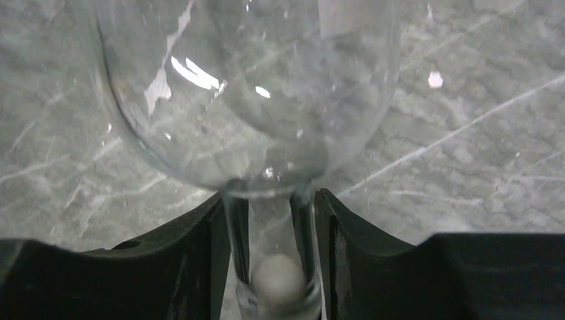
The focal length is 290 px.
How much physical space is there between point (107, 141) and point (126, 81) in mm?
35

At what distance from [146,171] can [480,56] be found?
0.580 feet

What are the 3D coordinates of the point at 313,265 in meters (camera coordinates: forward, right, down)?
(0.154, 0.014, 0.057)

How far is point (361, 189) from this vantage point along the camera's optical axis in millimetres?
150

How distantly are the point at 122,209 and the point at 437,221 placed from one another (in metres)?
0.174

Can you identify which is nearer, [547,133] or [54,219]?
[547,133]

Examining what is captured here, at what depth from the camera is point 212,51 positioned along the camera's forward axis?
0.140m

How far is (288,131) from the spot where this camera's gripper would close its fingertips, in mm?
33

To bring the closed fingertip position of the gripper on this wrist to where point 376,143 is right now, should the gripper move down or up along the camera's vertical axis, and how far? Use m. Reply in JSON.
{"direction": "up", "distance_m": 0.026}

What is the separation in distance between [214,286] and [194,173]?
68 millimetres

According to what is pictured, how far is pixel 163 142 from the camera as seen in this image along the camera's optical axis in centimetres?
15.2

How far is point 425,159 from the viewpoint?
144 millimetres

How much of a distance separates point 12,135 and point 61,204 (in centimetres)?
4.6

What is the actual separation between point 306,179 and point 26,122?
15.7 cm

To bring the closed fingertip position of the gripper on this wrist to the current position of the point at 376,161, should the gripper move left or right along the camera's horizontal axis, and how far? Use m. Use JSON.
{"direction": "right", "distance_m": 0.051}

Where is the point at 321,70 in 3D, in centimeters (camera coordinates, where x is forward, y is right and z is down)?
(13.9, 1.6, -4.2)

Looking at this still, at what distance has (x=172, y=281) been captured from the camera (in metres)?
0.068

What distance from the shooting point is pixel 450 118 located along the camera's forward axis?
0.139 m

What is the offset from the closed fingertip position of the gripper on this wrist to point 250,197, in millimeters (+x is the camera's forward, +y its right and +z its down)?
(6, -14, 2)

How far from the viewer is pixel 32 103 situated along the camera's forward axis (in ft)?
0.507

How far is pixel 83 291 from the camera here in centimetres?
4.3

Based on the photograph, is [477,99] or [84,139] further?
[84,139]

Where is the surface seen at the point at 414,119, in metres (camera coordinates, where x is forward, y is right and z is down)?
(0.140, 0.062, -0.019)

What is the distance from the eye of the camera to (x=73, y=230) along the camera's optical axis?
17.0 cm
